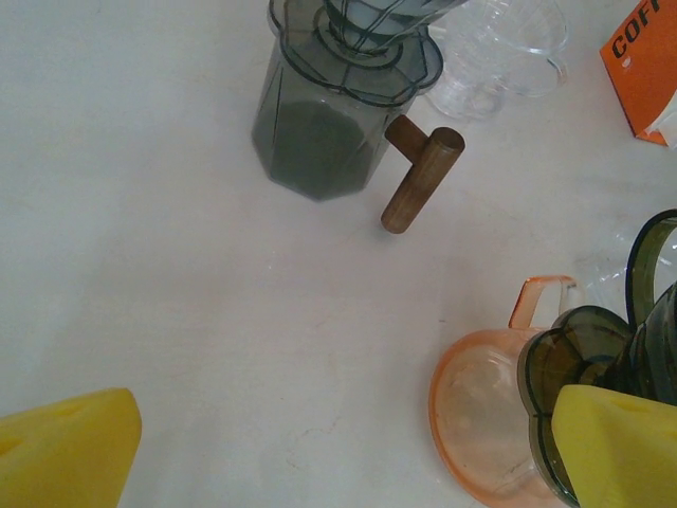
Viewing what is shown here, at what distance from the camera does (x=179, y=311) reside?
23.3cm

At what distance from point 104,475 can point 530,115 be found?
0.428 metres

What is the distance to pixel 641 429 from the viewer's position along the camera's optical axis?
0.226 feet

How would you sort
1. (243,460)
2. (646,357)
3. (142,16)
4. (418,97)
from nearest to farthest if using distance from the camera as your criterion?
(646,357) → (243,460) → (142,16) → (418,97)

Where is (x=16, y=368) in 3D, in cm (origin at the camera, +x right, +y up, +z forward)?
(-15.7, -5.6, 20.1)

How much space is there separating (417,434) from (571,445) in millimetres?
171

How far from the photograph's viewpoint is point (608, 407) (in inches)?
3.04

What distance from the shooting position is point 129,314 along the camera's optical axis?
22.5cm

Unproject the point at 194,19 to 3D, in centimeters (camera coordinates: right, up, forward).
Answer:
(-11.3, 18.3, 32.2)

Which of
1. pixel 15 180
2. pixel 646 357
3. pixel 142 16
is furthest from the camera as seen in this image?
pixel 142 16

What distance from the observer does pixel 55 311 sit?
215 mm

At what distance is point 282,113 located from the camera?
23.4 cm

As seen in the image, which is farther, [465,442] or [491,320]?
[491,320]

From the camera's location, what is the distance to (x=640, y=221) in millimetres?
382

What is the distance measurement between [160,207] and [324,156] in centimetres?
10.5

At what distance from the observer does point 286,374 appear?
0.777 ft

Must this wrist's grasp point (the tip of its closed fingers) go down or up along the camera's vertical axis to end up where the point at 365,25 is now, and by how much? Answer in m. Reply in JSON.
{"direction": "up", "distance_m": 0.138}

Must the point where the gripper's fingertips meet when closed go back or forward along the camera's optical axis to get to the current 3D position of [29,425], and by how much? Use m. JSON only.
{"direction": "back", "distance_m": 0.020}

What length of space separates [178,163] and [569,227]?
0.313 metres

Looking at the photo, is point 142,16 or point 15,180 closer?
point 15,180

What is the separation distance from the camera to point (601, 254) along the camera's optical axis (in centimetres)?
34.9

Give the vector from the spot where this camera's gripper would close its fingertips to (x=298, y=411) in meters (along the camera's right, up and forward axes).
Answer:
(-0.024, -0.053, 0.137)

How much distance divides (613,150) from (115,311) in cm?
45.8

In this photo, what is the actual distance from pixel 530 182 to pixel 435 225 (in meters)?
0.114

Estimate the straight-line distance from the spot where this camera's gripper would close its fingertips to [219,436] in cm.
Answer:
14.9

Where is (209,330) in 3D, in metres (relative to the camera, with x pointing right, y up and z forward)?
(-0.073, -0.044, 0.234)

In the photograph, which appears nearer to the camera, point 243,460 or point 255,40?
point 243,460
